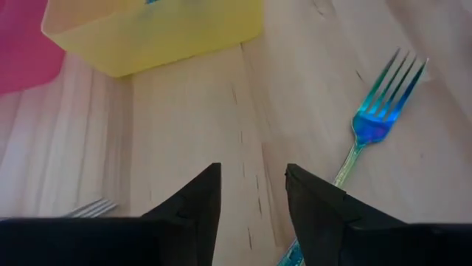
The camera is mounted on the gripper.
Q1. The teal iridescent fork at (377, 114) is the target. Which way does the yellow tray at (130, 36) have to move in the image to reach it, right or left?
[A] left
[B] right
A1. B

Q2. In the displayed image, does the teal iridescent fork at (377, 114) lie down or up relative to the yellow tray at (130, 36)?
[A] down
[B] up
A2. A

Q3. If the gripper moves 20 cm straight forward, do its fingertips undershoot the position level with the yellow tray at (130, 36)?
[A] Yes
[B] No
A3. B

